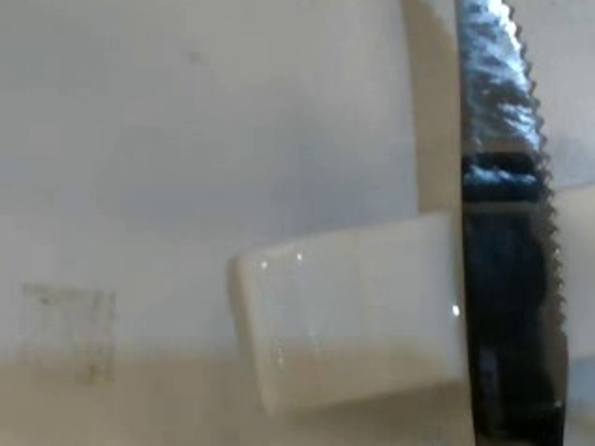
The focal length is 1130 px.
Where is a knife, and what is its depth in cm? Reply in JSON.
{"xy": [509, 233], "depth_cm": 19.5}
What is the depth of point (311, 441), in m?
0.22
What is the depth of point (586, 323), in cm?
20.0
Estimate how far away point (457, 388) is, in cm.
21.8
